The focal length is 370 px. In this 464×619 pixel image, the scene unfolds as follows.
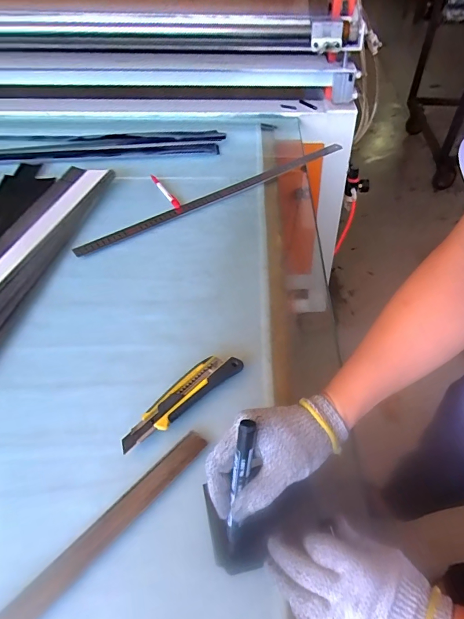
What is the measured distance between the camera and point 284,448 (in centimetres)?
29.6

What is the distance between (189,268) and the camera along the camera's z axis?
63.9 cm

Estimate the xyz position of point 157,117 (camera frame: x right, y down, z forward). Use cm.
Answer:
(-17.9, -49.5, 105.0)

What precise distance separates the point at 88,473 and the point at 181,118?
88.2 centimetres

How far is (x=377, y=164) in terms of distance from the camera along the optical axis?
7.831 ft

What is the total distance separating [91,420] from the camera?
47.8 cm

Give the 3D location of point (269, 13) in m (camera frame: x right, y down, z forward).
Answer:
(0.099, -0.685, 0.916)

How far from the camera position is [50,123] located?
3.565 ft

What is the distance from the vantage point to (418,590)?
268 millimetres

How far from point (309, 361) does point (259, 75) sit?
3.286 feet

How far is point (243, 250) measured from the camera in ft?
2.17

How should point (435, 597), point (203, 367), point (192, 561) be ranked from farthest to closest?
1. point (203, 367)
2. point (192, 561)
3. point (435, 597)

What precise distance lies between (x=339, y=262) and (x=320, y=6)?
3.266 ft

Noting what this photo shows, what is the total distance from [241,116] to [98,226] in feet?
1.78

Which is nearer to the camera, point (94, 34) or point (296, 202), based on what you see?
point (94, 34)

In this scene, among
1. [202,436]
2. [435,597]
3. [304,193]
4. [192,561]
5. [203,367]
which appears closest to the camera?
[435,597]

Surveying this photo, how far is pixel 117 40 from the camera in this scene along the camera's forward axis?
0.98 metres

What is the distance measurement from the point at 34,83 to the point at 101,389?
98.3cm

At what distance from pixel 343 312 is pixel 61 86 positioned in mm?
1218

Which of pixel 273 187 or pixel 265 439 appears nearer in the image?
pixel 265 439

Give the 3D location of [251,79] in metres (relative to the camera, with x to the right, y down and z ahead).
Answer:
(0.063, -0.584, 1.000)

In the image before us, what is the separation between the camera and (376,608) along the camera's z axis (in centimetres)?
25.3
